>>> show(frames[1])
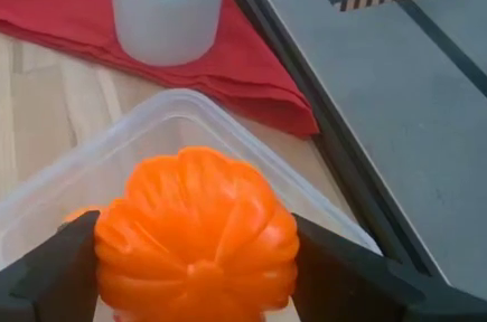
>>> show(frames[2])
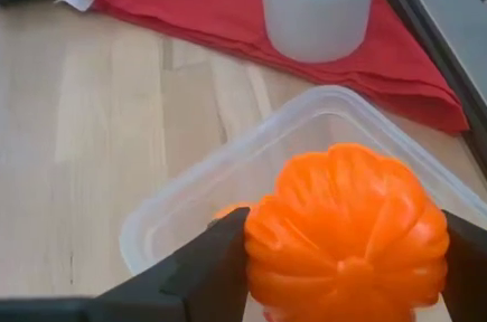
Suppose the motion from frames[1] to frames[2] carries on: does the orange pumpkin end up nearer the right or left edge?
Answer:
right
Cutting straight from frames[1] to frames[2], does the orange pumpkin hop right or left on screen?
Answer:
right
